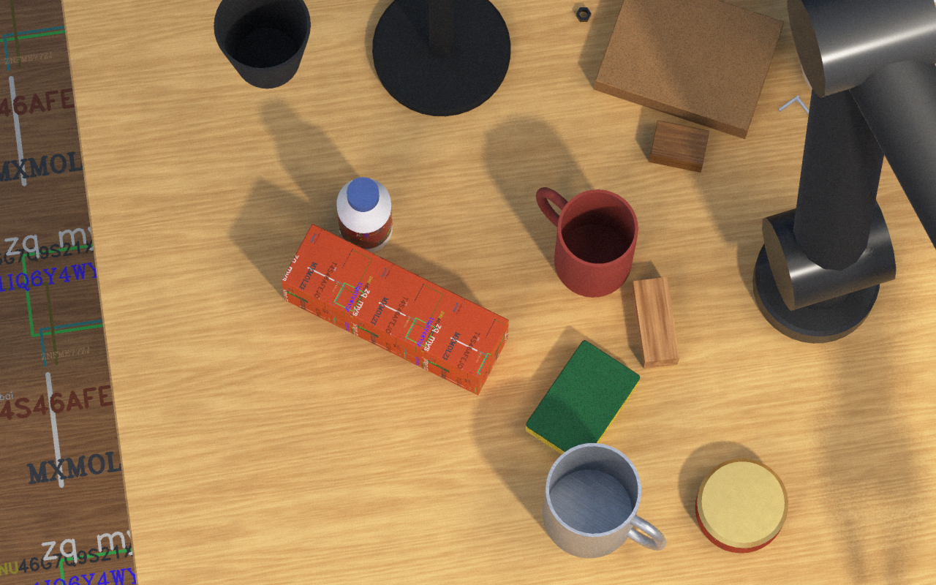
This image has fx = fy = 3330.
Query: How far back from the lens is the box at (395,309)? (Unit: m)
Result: 3.10 m
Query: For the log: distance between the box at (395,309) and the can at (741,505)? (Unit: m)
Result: 0.37 m
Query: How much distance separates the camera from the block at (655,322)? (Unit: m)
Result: 3.15 m
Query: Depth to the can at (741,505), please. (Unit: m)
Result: 3.10 m
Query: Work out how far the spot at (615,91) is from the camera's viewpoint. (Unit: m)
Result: 3.22 m
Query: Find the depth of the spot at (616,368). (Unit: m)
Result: 3.14 m
